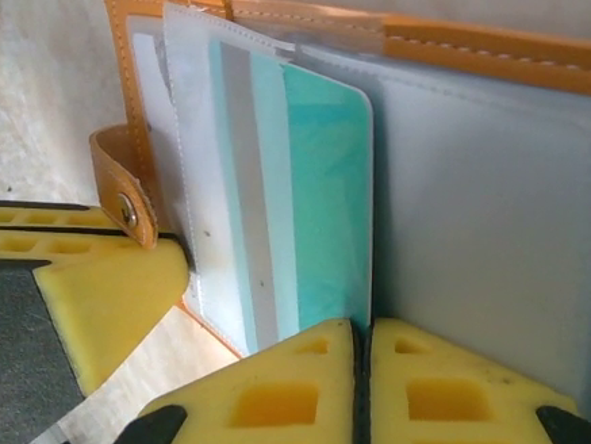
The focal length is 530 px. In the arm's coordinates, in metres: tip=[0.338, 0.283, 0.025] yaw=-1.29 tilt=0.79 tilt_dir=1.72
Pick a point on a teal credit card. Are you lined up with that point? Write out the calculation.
Teal credit card: at (294, 127)
Where the gripper would land if lowered vertically: (412, 313)
Error right in the picture ≈ -0.020 m
Error up in the picture ≈ 0.036 m
Picture right, in the arm's axes = (cos(yaw), sin(yaw)) = (cos(-1.29), sin(-1.29)) = (0.277, -0.961)
Picture up, in the arm's axes = (-sin(yaw), cos(yaw)) = (0.961, 0.277)
Move = error right × picture right + error up × picture up = -0.020 × (0.277, -0.961) + 0.036 × (0.961, 0.277) = (0.029, 0.029) m
Goal = tip + move = (0.338, 0.283) + (0.029, 0.029) = (0.367, 0.312) m
Distance to move = √(0.029² + 0.029²) = 0.041 m
Lined up (within 0.02 m)? 0.041 ≥ 0.02, so no
